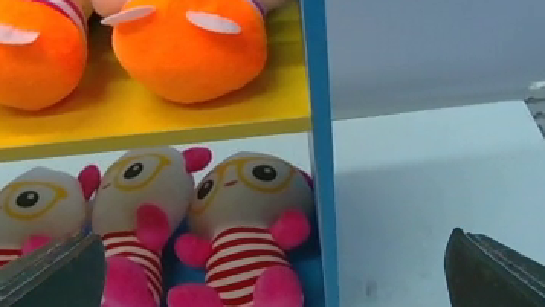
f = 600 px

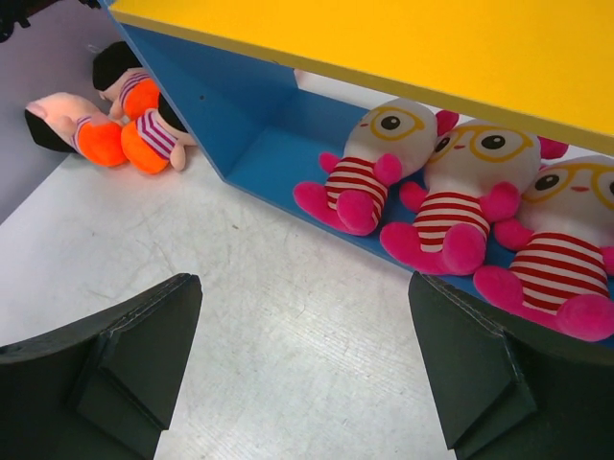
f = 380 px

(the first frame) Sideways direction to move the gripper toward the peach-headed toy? left
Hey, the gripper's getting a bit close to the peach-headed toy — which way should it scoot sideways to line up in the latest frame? right
